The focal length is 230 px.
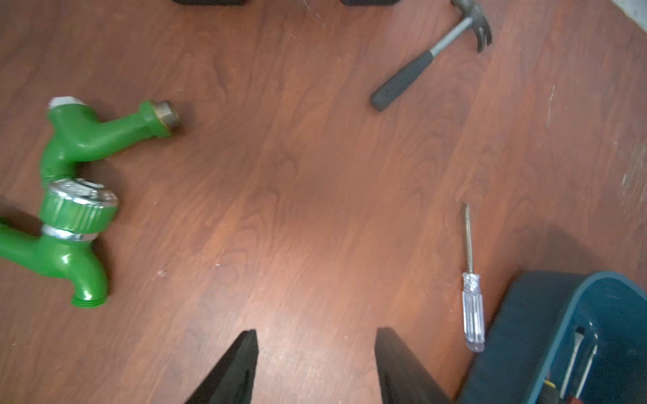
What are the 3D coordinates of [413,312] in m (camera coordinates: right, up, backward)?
(0.099, -0.109, -0.241)

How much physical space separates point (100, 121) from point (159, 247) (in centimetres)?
11.4

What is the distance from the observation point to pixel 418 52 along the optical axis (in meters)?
0.26

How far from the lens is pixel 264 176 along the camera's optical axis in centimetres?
22.0

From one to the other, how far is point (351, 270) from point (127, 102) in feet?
0.83

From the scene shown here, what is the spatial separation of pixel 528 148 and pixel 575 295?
0.16 m

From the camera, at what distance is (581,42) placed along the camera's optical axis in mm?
310

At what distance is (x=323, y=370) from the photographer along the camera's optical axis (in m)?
0.22

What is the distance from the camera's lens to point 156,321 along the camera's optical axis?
0.20m

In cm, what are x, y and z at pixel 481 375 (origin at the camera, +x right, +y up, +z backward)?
(17.0, -17.0, -23.8)

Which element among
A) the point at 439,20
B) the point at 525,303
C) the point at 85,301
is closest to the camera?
the point at 85,301

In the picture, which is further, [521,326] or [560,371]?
[560,371]

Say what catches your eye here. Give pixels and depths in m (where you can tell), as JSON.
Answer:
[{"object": "clear-handled screwdriver", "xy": [473, 314]}, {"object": "desktop", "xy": [280, 209], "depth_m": 0.221}]

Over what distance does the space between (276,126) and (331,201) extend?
89mm

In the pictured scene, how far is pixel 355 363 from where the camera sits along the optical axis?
0.23 metres

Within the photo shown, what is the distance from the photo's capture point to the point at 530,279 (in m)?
0.26

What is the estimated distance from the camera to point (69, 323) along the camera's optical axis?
0.18 m

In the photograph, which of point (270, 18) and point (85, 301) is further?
point (270, 18)
